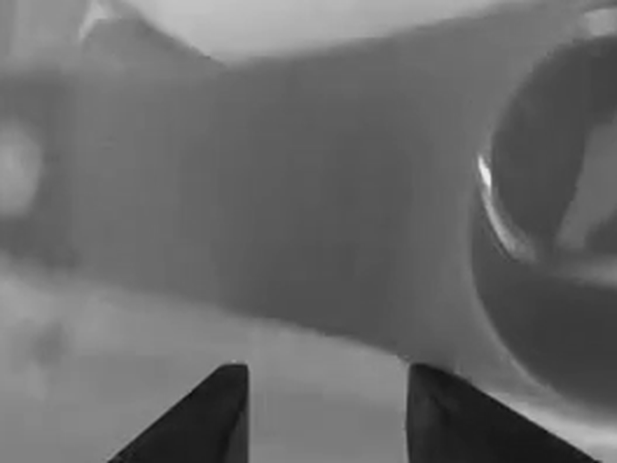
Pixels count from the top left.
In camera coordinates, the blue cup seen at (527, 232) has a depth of 0.130m.
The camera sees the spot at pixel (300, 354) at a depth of 0.173m.
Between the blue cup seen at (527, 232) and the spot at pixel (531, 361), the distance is 0.027m.
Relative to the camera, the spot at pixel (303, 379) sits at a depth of 0.175m.
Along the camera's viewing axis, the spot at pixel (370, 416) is 0.178m out.
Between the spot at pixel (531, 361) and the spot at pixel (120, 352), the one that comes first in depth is the spot at pixel (531, 361).
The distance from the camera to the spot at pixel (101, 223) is 0.106m.
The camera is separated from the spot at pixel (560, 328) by 0.122m.
